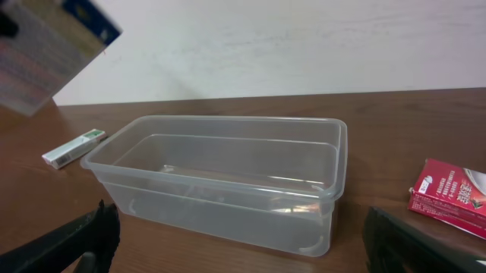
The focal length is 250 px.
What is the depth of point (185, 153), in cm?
40.0
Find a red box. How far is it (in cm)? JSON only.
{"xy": [448, 198], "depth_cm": 24.6}
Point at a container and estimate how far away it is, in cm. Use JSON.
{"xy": [244, 186], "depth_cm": 21.8}
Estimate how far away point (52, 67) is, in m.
0.309
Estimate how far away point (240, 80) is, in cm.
64.2
